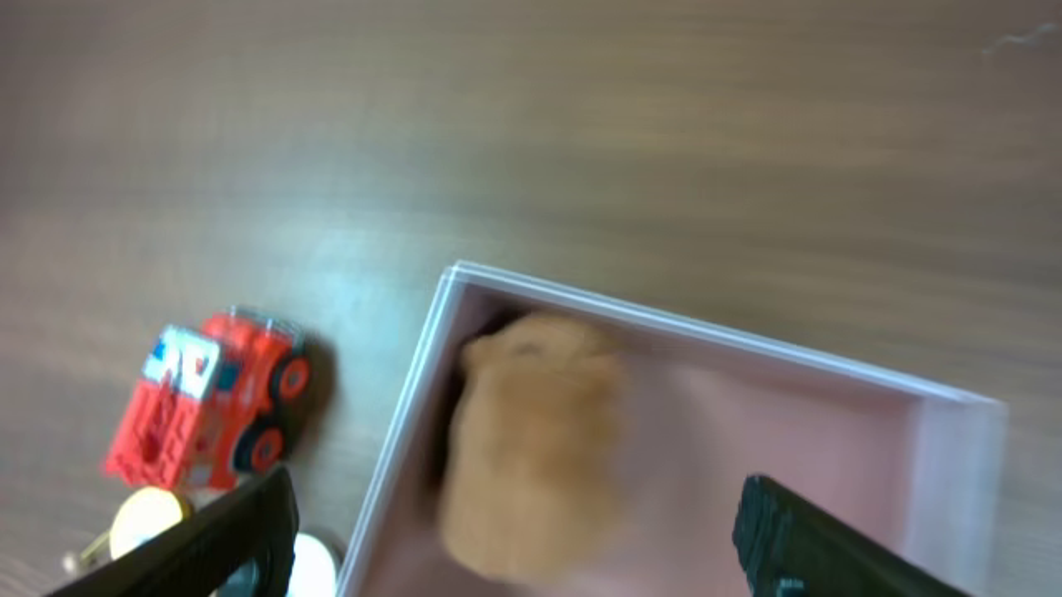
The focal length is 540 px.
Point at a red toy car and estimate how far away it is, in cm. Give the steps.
Pixel: (223, 383)
Edges: (140, 379), (285, 431)
Apparent size = sqrt((285 - 140)^2 + (431 - 379)^2) = 154 px
Physical size ≈ 7.4 cm
Distance from the camera = focal length * physical size / apparent size = 540 * 7.4 / 154 = 25.9 cm
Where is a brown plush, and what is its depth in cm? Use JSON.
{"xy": [528, 514], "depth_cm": 18.7}
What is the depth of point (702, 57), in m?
0.31
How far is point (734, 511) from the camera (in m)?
0.25
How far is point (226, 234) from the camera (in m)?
0.35
